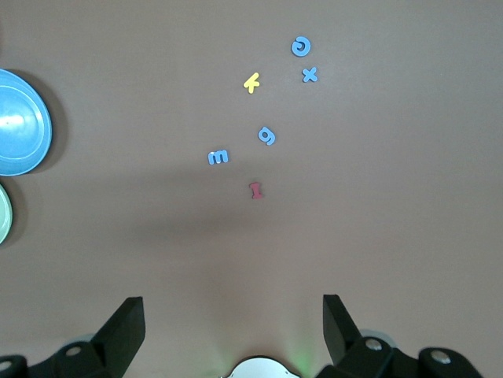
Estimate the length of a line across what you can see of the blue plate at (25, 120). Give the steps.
True size ≈ 16.9 cm
Edges: (25, 82), (25, 172)
Size in the image = 172 - 82 = 90 px
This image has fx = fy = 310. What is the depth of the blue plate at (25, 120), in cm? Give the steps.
Depth = focal length × true size / size in the image = 310 × 16.9 / 90 = 58.2 cm
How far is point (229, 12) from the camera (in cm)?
52.9
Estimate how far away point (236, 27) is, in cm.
53.4
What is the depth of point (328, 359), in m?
0.692
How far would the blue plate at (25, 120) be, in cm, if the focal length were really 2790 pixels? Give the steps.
Depth = focal length × true size / size in the image = 2790 × 16.9 / 90 = 523.9 cm
